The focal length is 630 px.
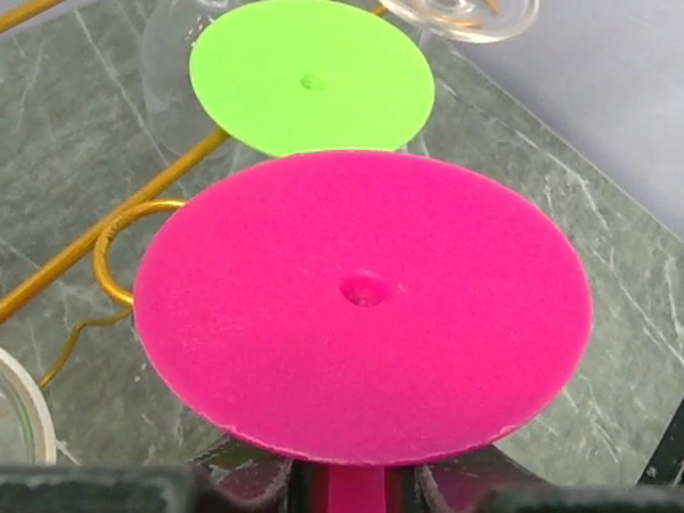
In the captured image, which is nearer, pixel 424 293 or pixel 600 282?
pixel 424 293

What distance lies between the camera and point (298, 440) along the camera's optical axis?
3.06 inches

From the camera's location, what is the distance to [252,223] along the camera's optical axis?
0.109 m

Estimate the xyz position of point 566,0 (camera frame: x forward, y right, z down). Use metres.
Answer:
(0.677, 0.244, -0.277)

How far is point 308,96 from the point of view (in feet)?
0.631

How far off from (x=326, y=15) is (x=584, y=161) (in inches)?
23.06

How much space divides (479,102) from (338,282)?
670 millimetres

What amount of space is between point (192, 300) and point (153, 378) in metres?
0.411

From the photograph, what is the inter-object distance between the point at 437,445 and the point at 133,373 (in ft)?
1.438

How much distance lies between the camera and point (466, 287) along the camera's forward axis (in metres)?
0.099

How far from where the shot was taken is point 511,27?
0.225 meters

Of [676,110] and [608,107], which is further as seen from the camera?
[608,107]

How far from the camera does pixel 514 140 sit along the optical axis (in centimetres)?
70.7

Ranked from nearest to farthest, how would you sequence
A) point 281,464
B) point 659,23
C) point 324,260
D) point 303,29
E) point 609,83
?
point 281,464 → point 324,260 → point 303,29 → point 659,23 → point 609,83

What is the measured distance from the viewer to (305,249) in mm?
105

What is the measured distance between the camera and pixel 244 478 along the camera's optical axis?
74 mm

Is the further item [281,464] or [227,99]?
[227,99]

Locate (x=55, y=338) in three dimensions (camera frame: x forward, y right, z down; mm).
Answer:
(476, -216, 62)

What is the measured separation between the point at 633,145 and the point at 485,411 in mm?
722

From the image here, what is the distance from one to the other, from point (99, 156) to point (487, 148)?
396mm

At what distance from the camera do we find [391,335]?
91mm

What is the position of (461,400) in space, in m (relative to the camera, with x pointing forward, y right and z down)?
(0.083, 0.016, 0.019)

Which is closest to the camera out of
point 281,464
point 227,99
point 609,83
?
point 281,464
